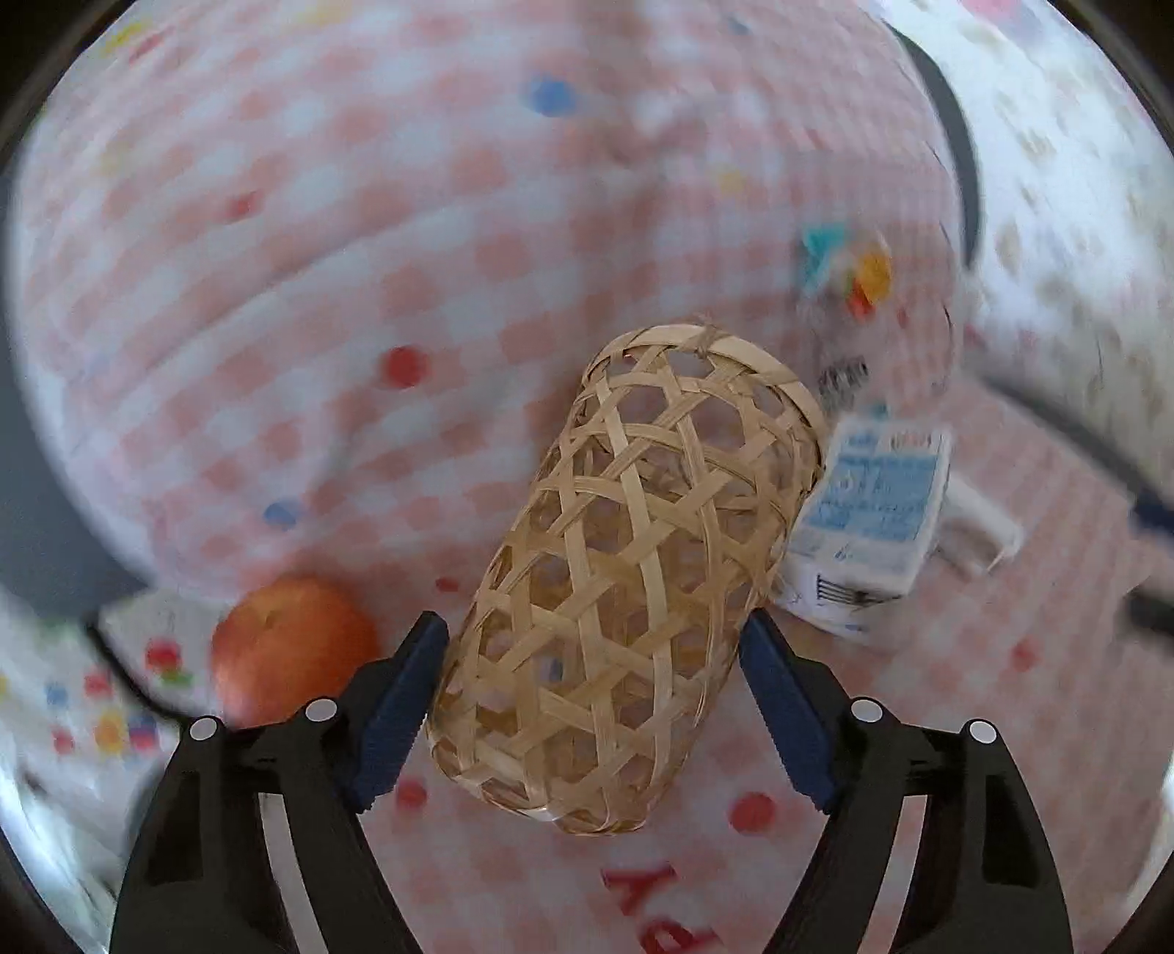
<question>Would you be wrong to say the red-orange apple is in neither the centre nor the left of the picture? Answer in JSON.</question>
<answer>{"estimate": "yes"}</answer>
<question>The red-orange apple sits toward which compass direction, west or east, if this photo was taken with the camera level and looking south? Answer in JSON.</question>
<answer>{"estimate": "east"}</answer>
